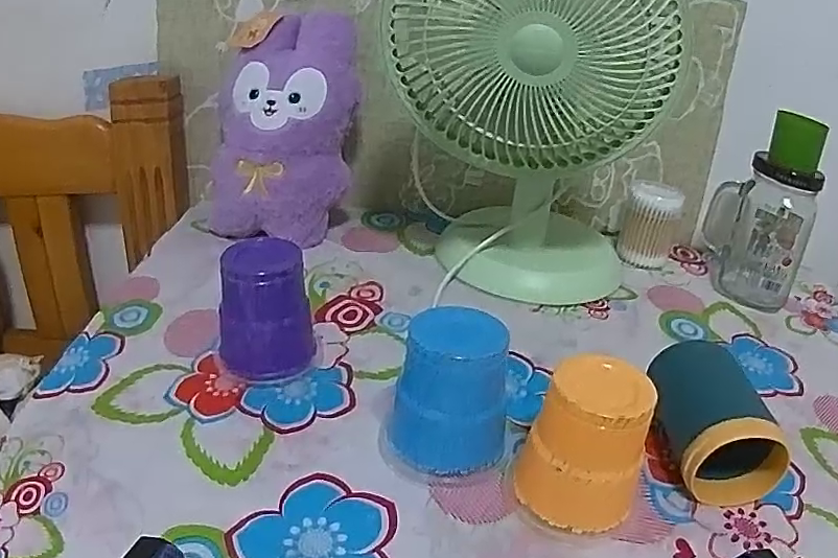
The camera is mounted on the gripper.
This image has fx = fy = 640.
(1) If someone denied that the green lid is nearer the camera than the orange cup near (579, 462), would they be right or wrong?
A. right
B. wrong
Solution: A
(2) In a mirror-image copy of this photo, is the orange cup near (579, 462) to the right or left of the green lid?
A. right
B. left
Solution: A
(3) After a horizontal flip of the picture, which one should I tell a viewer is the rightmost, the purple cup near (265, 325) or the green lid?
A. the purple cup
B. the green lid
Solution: A
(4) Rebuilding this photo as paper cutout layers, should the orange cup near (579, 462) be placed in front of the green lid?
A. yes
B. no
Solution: A
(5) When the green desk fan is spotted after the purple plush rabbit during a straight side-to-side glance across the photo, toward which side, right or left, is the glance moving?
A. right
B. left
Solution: A
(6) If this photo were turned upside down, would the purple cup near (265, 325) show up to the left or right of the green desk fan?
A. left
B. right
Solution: B
